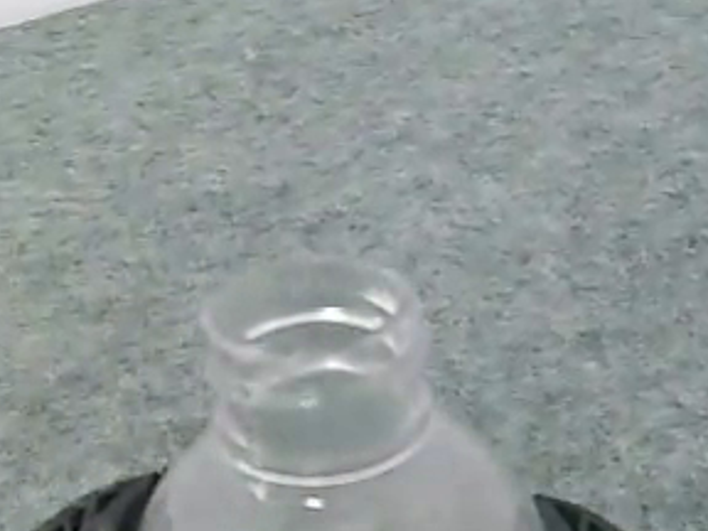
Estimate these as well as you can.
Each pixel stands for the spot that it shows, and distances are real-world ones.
What is the Euclidean distance between pixel (551, 362) and pixel (625, 82)? Reply in plain English.
approx 13 centimetres
Does pixel (156, 35) or pixel (701, 269) sit farther from the camera? Reply in plain English.
My answer is pixel (156, 35).
How far does the camera sit from pixel (551, 362)? Reply in plain English.
Its depth is about 29 centimetres.
Which sits in front relative to the camera, pixel (677, 350) or pixel (625, 82)? Reply in plain English.
Closer: pixel (677, 350)
Which is the more faraway one, pixel (431, 293) or pixel (377, 102)? Reply in plain English.
Pixel (377, 102) is the more distant one.
